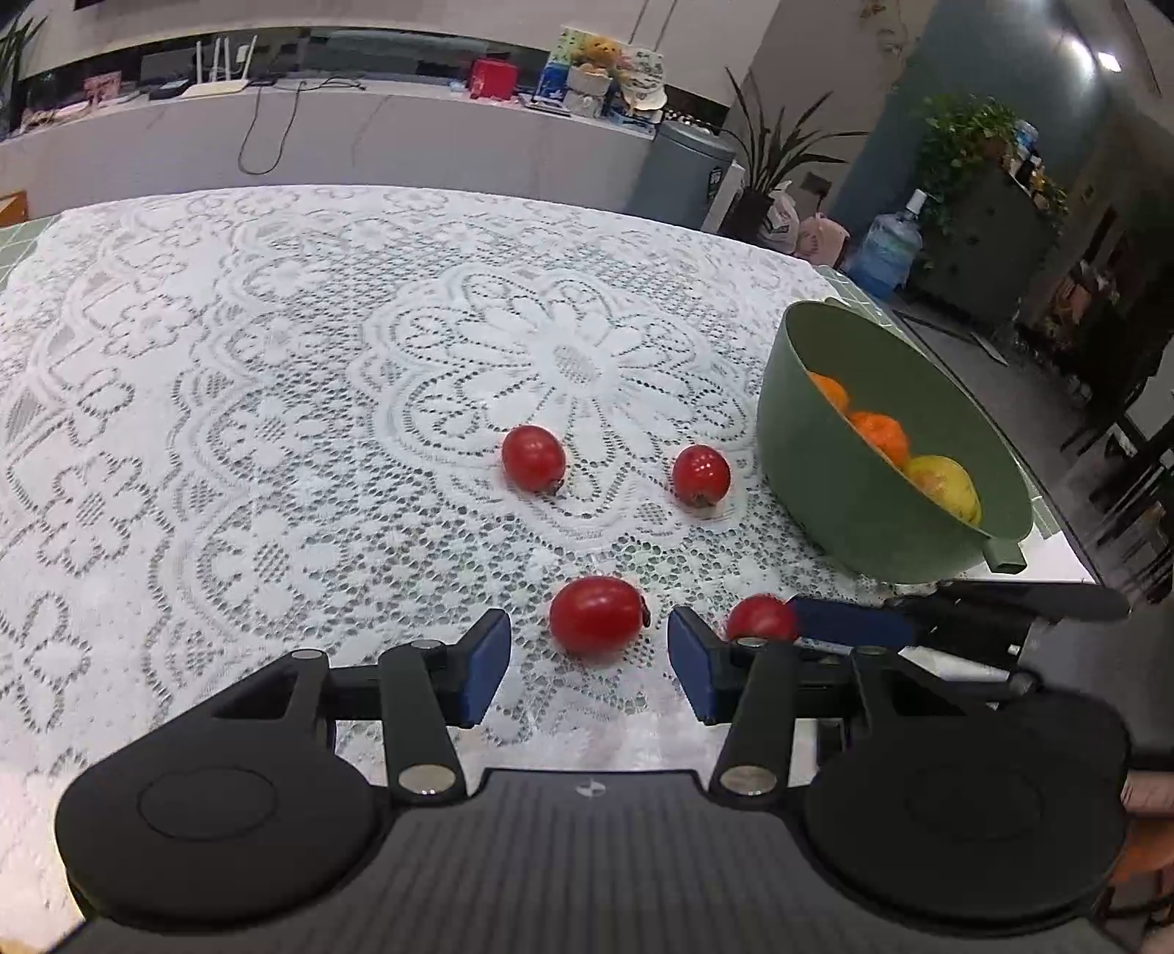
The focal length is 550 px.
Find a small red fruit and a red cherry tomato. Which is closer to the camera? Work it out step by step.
Small red fruit: pixel (698, 472), depth ≈ 26.3 cm
Red cherry tomato: pixel (532, 452), depth ≈ 23.7 cm
Depths: 23.7 < 26.3
Closer: red cherry tomato
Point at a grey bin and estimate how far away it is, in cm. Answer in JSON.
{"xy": [687, 164], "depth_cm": 140.5}
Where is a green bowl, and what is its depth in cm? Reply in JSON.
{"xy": [841, 492], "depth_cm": 23.9}
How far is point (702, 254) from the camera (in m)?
0.536
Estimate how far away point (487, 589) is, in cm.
21.0
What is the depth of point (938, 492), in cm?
27.4
